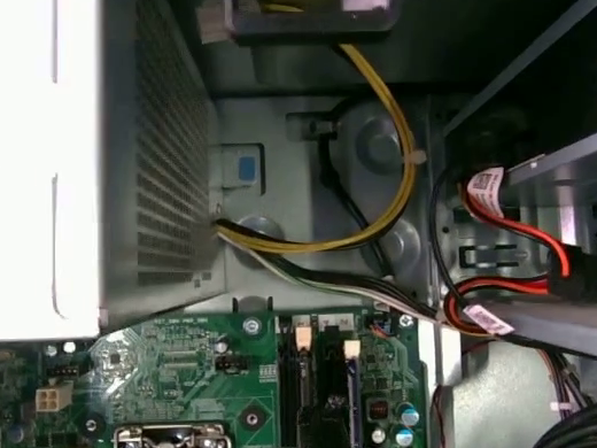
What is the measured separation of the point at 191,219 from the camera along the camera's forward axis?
0.492ft

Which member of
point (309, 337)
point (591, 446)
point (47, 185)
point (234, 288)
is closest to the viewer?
point (47, 185)

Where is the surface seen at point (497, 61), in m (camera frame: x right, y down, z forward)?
(0.085, -0.069, 0.196)

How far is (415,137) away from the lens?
9.07 inches

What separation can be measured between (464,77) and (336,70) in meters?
0.061

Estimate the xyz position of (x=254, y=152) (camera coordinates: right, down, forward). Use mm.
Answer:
(-23, -36, 233)

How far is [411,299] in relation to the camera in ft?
0.682

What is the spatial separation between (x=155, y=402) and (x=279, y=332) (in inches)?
2.62

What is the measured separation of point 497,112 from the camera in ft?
0.575

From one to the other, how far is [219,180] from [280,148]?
0.117ft

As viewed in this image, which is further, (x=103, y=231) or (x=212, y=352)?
(x=212, y=352)

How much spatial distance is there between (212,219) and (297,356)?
72 millimetres

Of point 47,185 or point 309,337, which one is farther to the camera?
point 309,337

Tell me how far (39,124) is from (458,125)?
178 millimetres

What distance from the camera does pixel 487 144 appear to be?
0.559 ft

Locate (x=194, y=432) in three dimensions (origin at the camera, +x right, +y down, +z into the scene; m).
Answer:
(-0.048, 0.096, 0.203)

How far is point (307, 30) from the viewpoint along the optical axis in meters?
0.081

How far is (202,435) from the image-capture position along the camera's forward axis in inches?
8.01

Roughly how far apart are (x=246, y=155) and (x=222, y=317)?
0.268 ft

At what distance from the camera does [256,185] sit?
0.231 m

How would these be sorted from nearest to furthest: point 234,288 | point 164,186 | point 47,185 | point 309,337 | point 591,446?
point 47,185, point 164,186, point 591,446, point 309,337, point 234,288

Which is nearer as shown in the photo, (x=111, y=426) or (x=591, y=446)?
(x=591, y=446)

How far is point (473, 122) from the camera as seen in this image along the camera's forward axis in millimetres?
196
